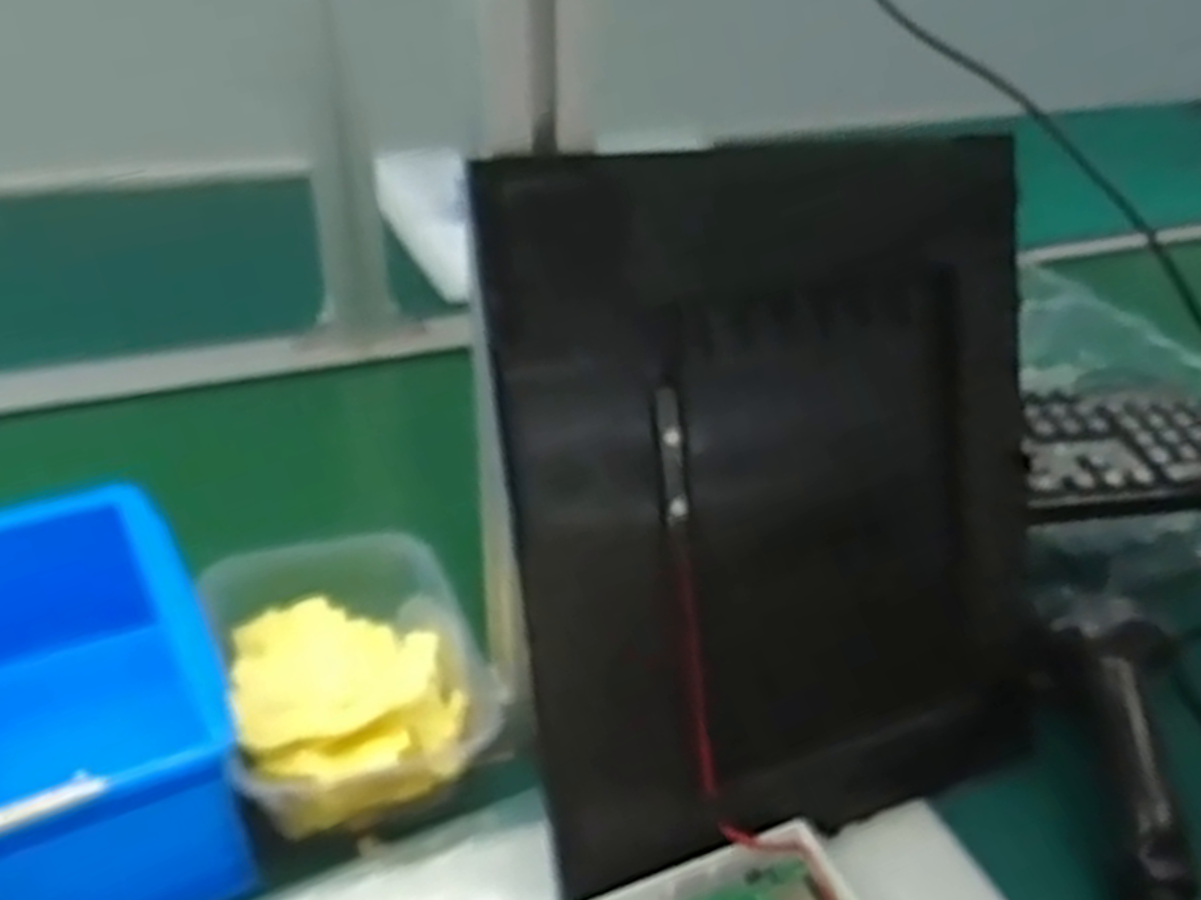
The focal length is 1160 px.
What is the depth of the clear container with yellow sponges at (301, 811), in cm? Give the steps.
Edges: (318, 539), (370, 827)
True size ≈ 13.6 cm
Size in the image = √((370 - 318)² + (827 - 539)²) = 293 px
Depth = focal length × true size / size in the image = 1160 × 13.6 / 293 = 53.8 cm
